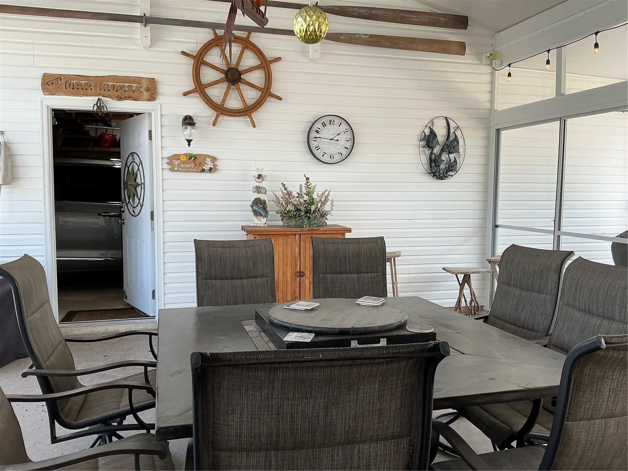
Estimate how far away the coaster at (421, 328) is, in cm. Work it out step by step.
Edge pixels: (405, 327), (434, 329)
Actual size ≈ 12.0 cm
Apparent size = √((434 - 405)² + (329 - 327)²) = 29 px
Focal length ≈ 510 px
Depth = focal length · actual size / apparent size = 510 · 12.0 / 29 = 211.0 cm
